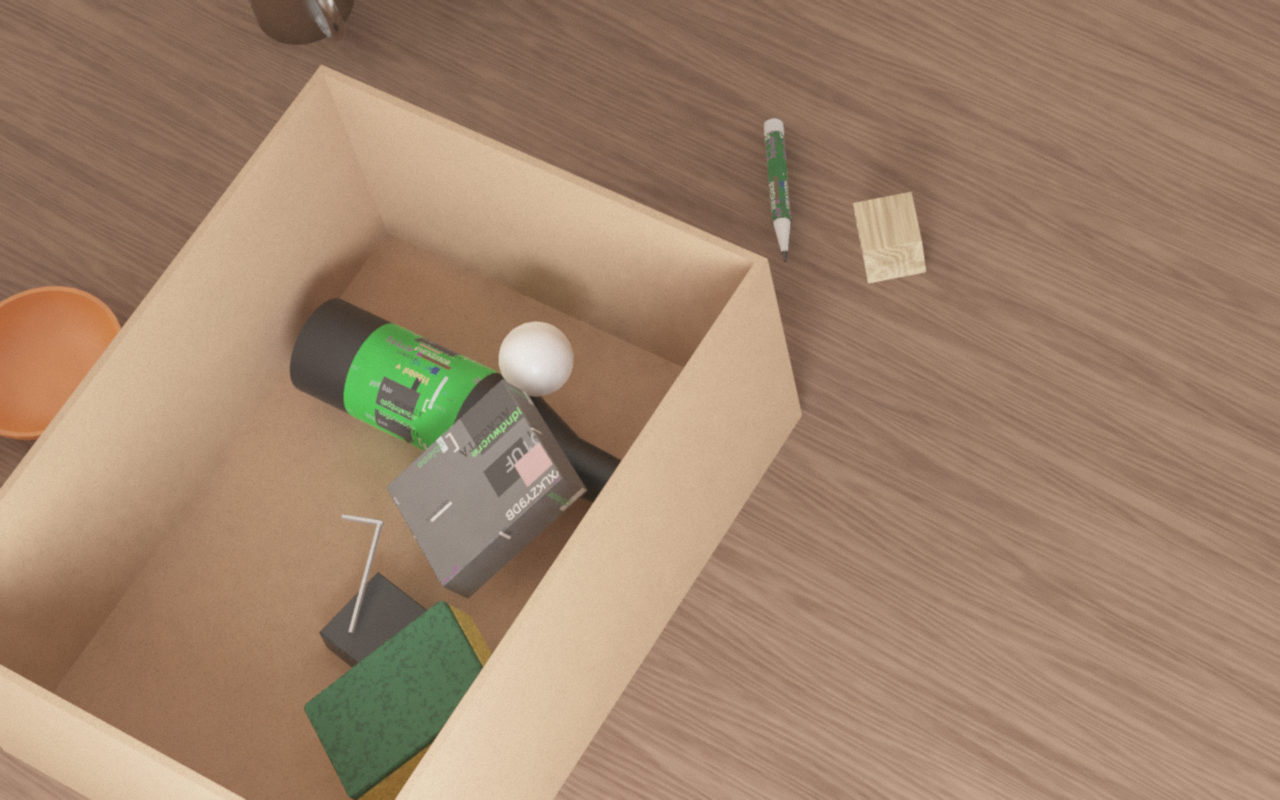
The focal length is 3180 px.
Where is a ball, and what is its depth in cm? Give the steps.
Location: (536, 358)
Opposite edges: (505, 338), (568, 377)
Size in pixels = sqrt((568 - 505)^2 + (377 - 338)^2) = 74 px
Physical size ≈ 4.3 cm
Distance = focal length * physical size / size in pixels = 3180 * 4.3 / 74 = 184.8 cm
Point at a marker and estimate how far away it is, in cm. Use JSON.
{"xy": [778, 182], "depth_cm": 193.0}
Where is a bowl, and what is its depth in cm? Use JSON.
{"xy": [47, 353], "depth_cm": 196.0}
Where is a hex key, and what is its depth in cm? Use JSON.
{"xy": [368, 564], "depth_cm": 181.4}
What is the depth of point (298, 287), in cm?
189.8
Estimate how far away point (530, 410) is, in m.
1.790
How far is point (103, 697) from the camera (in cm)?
183.4
